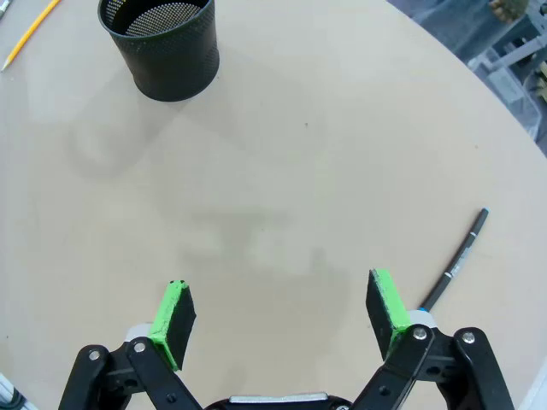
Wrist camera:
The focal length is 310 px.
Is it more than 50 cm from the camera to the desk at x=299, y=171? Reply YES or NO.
NO

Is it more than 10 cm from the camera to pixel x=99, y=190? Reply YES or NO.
YES

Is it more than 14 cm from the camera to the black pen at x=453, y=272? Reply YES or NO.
YES

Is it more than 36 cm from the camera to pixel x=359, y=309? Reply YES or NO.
NO

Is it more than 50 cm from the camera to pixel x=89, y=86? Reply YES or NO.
NO

